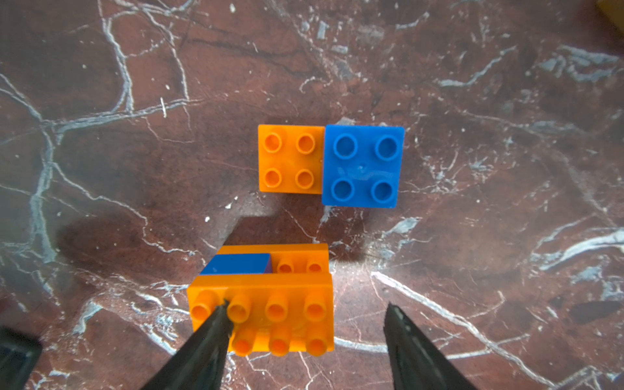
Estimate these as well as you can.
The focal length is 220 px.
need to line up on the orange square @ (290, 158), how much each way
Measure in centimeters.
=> left 0.9 cm, up 5.3 cm
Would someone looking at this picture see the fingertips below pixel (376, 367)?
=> no
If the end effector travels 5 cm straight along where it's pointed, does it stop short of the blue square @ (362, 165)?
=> no
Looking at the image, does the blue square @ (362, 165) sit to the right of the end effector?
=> yes
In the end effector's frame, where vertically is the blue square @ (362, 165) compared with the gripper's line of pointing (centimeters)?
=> up 5.7 cm
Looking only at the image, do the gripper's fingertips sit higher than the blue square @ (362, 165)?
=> no
